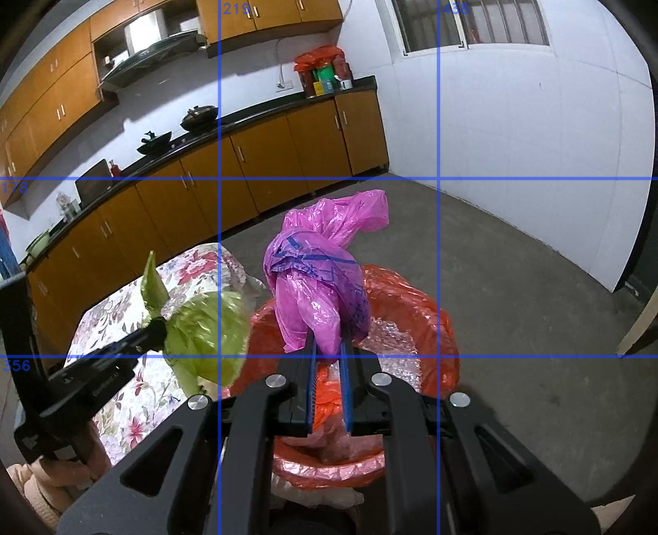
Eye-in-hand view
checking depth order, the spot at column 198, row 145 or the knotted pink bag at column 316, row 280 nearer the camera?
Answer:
the knotted pink bag at column 316, row 280
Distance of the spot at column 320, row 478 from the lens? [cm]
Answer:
16.7 cm
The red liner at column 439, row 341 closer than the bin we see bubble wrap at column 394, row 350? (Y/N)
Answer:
Y
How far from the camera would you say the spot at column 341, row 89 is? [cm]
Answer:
172.3 cm
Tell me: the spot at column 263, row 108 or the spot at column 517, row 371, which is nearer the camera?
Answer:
the spot at column 517, row 371
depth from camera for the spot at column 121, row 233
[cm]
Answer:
138.3 cm
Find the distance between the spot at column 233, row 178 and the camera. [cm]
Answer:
159.4 cm
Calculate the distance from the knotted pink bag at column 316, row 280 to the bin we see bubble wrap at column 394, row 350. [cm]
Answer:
27.9 cm
